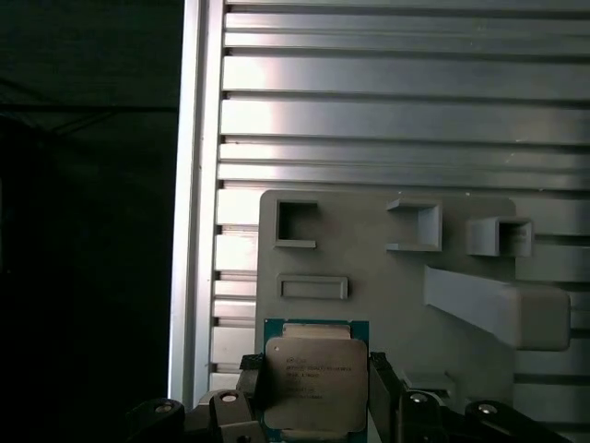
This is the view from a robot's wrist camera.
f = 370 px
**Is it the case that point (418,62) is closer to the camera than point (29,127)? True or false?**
True

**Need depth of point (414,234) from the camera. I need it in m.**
Around 0.308m

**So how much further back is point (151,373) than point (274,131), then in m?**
Around 0.816m

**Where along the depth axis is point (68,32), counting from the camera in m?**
Around 1.202m

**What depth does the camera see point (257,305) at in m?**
Around 0.308m

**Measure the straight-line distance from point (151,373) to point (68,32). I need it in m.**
Around 1.146m

